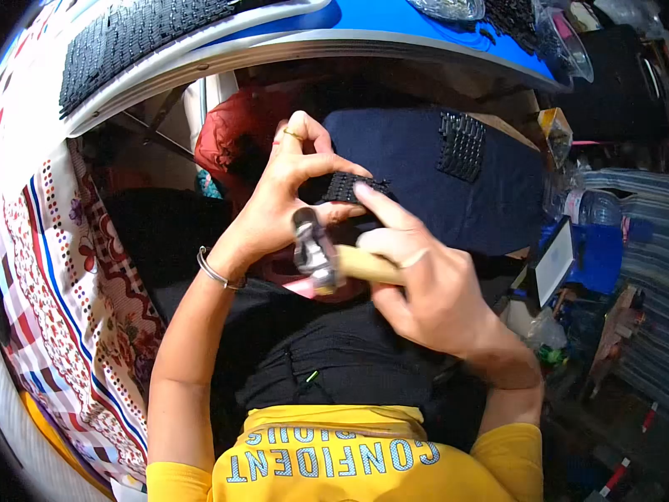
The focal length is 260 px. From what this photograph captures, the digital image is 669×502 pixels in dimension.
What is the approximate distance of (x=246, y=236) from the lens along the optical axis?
206mm

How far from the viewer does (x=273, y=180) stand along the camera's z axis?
19.0cm

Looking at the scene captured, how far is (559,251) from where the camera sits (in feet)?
2.230

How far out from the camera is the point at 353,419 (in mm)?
263

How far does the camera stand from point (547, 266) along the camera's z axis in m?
0.662

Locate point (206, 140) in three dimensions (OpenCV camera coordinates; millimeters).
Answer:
(-285, -241, 481)

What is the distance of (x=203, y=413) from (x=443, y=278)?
30.1cm

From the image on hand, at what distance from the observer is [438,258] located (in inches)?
6.05

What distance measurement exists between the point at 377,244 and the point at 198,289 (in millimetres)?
175

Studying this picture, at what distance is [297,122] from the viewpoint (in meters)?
0.191

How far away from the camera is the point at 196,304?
222 mm

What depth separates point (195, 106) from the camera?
601 millimetres

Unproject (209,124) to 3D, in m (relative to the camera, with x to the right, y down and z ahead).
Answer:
(-0.281, -0.277, 0.474)

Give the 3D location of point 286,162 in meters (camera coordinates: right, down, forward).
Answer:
(-0.038, -0.069, 0.192)
